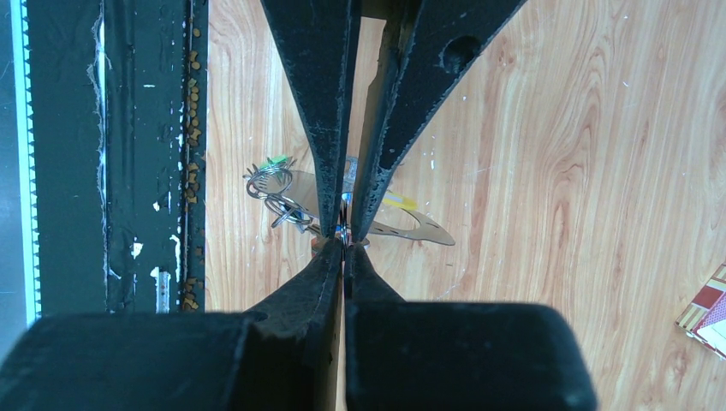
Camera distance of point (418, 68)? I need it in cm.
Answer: 7.9 cm.
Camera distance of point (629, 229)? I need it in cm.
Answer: 40.3 cm.
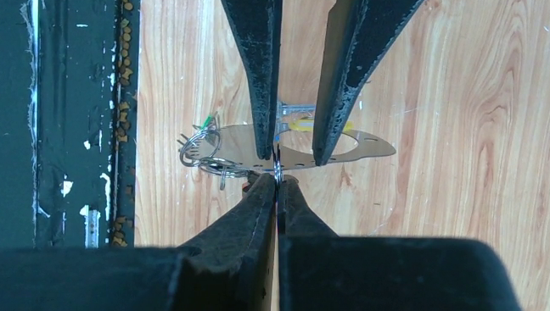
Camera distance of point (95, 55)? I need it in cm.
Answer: 32.4 cm.
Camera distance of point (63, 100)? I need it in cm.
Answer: 32.7 cm.
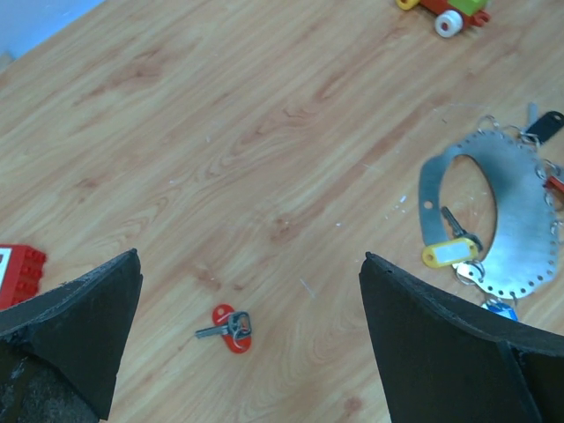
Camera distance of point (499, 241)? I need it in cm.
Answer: 36.6 cm.
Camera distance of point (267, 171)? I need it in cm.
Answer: 41.0 cm.
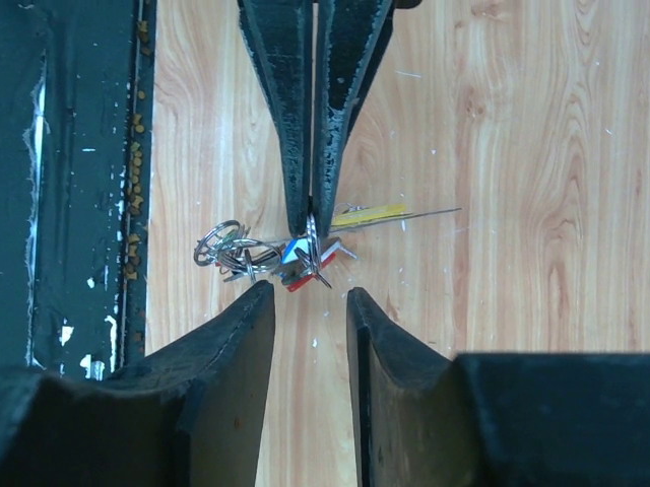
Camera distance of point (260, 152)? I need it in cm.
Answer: 36.1 cm.
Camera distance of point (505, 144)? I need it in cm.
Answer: 39.0 cm.
